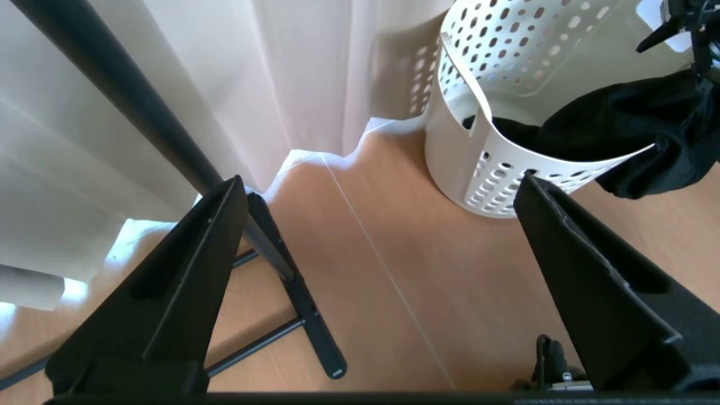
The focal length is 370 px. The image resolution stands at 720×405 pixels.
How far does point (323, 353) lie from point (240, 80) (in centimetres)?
49.2

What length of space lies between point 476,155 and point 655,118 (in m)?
0.252

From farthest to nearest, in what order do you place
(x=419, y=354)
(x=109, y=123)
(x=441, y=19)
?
(x=419, y=354) → (x=441, y=19) → (x=109, y=123)

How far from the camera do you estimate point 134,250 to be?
2.584ft

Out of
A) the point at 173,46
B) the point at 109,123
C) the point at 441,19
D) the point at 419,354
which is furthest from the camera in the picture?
the point at 419,354

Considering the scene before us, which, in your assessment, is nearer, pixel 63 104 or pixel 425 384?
pixel 63 104

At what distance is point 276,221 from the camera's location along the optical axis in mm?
811

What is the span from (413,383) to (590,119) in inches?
21.79

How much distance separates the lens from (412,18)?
0.606m

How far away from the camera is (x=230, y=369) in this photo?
2.271ft

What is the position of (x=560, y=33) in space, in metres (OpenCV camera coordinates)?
(0.407, -0.335, 0.732)

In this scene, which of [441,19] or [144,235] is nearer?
[441,19]

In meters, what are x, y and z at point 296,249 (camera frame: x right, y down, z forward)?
(-0.127, 0.101, 0.785)

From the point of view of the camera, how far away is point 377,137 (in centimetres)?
89.5

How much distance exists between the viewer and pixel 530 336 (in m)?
0.720

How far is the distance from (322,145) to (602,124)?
0.508 metres

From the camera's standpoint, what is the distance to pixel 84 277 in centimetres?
71.8

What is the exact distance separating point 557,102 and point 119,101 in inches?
34.38

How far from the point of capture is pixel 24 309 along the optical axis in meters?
0.750

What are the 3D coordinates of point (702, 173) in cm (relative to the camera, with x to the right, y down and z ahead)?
(53.8, -4.2, 57.0)

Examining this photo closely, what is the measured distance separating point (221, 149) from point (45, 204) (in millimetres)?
283

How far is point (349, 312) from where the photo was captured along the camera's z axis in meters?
0.735

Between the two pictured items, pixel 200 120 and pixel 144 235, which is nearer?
pixel 200 120
